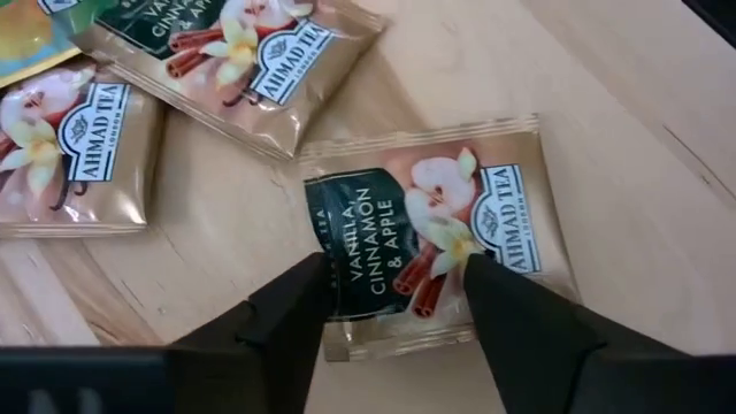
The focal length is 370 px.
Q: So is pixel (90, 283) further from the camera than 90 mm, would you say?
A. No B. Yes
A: B
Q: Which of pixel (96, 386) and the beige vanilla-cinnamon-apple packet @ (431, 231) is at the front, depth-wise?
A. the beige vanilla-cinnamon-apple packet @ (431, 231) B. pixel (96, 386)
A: B
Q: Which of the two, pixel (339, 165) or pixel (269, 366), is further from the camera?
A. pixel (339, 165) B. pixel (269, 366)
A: A
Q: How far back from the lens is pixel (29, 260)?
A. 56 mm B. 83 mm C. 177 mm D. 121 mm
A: D
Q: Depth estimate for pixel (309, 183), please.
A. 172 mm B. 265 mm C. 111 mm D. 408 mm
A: C
